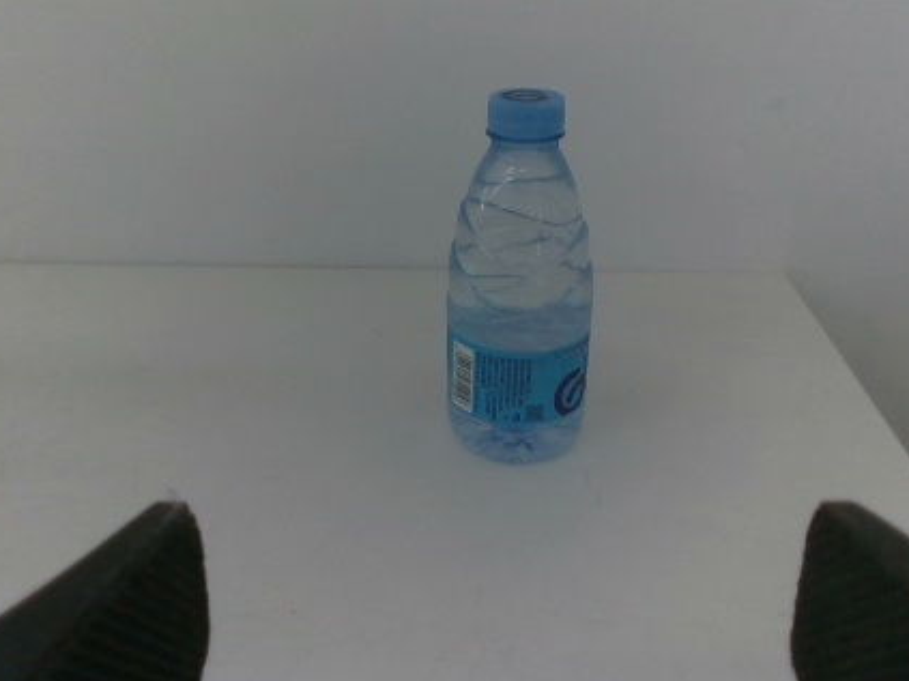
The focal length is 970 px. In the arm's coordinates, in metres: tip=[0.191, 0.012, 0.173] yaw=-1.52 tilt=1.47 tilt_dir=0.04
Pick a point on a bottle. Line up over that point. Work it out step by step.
Bottle: pixel (521, 286)
Spot straight below the gripper: below the image
Offset right in the image ≈ 0.026 m
Offset up in the image ≈ 0.281 m
Image right, in the arm's axes = (cos(yaw), sin(yaw)) = (cos(-1.52), sin(-1.52)) = (0.051, -0.999)
Image up, in the arm's axes = (-sin(yaw), cos(yaw)) = (0.999, 0.051)
Move = offset right × image right + offset up × image up = 0.026 × (0.051, -0.999) + 0.281 × (0.999, 0.051) = (0.282, -0.012) m
New position = tip + move = (0.191, 0.012) + (0.282, -0.012) = (0.473, 0.000) m
Distance to move = √(0.282² + (-0.012)²) = 0.282 m
Lined up to begin with (within 0.02 m)? 0.282 ≥ 0.02, so no
